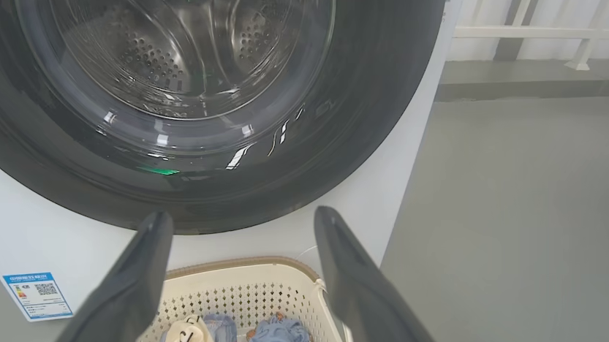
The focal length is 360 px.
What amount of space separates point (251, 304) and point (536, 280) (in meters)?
0.493

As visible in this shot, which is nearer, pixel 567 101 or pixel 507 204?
pixel 507 204

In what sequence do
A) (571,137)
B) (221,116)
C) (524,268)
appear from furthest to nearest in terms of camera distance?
1. (571,137)
2. (524,268)
3. (221,116)

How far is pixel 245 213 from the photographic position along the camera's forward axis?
41.9cm

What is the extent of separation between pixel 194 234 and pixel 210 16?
273 millimetres

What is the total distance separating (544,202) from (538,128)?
0.364 metres

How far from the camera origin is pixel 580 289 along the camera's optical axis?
0.674m

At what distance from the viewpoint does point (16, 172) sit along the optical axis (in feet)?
1.055

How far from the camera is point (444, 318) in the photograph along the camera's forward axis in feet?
1.978

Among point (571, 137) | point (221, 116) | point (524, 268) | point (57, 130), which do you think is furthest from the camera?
point (571, 137)

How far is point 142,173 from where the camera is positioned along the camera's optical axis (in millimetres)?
364

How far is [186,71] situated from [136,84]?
56mm

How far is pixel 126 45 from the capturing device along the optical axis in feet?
1.155

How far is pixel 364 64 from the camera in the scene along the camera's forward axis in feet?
1.170

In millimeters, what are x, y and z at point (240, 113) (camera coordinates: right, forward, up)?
(-74, 415, 66)

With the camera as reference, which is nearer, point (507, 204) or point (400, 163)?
point (400, 163)

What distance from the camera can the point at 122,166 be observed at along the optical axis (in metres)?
0.355

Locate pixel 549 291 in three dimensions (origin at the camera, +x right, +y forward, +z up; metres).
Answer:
(0.401, 0.664, -0.199)

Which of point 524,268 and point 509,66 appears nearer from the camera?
point 524,268

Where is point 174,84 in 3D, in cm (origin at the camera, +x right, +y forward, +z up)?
(-14.5, 39.1, 9.7)

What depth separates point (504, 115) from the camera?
118.0 centimetres

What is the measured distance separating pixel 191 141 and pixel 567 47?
140.1 cm

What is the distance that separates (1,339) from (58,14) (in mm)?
487
